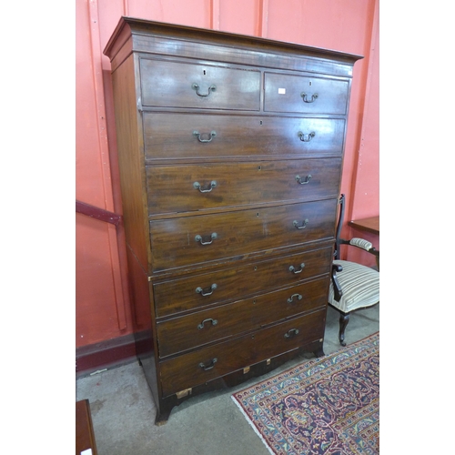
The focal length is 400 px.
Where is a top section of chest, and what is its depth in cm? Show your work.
Pixel: (229, 70)
Edge pixels: (104, 52), (349, 86)
Size in pixels = sqrt((349 - 104)**2 + (86 - 52)**2) = 247 px
True size ~ 112.6 cm
Distance = focal length * true size / size in pixels = 400 * 112.6 / 247 = 182.3 cm
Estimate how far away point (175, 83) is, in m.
1.747
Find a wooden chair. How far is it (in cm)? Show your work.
Pixel: (352, 278)
Edge pixels: (343, 195), (345, 344)
Size in pixels = sqrt((345 - 343)**2 + (344 - 195)**2) = 149 px
True size ~ 100.5 cm
Distance = focal length * true size / size in pixels = 400 * 100.5 / 149 = 269.8 cm
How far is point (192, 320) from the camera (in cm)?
207.6
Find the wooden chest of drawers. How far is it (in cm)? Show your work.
Pixel: (225, 197)
Edge pixels: (222, 386), (227, 34)
Size in pixels = sqrt((227 - 222)**2 + (386 - 34)**2) = 352 px
True size ~ 175.6 cm
Distance = focal length * true size / size in pixels = 400 * 175.6 / 352 = 199.5 cm
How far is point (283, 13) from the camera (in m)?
2.457
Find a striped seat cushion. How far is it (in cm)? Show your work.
Pixel: (356, 287)
Edge pixels: (343, 311), (366, 267)
Size in pixels = sqrt((366 - 343)**2 + (311 - 267)**2) = 50 px
True size ~ 33.8 cm
Distance = focal length * true size / size in pixels = 400 * 33.8 / 50 = 270.4 cm
